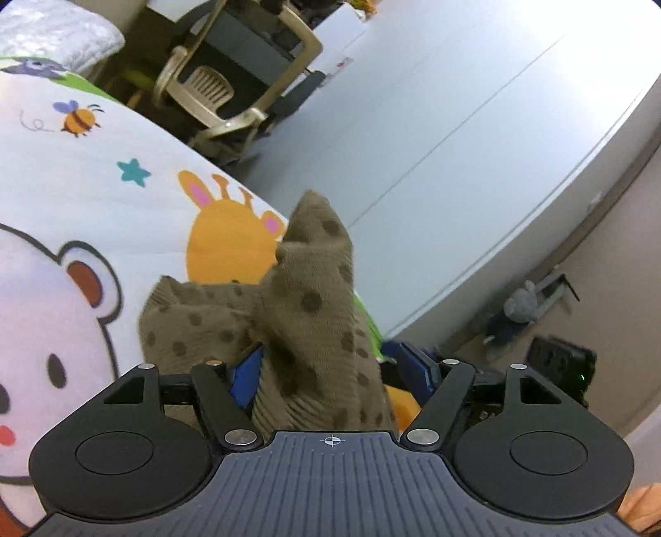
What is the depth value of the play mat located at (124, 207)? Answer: 24.3 cm
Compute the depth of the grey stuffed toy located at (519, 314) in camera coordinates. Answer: 96.1 cm
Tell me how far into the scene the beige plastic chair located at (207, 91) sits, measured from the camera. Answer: 89.3 cm
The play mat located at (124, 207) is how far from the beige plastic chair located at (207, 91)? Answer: 90.6 cm
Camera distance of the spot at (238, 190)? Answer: 42.5 cm
